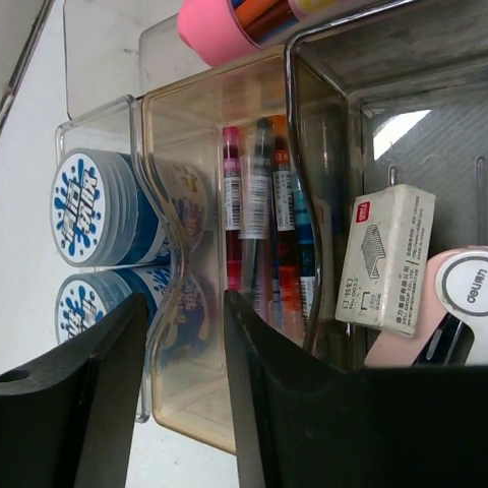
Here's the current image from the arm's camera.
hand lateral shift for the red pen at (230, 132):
right: 2.3 centimeters
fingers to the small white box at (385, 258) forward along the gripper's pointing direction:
1.0 centimeters
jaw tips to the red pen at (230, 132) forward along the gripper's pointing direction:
11.5 centimeters
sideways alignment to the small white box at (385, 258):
right: 7.4 centimeters
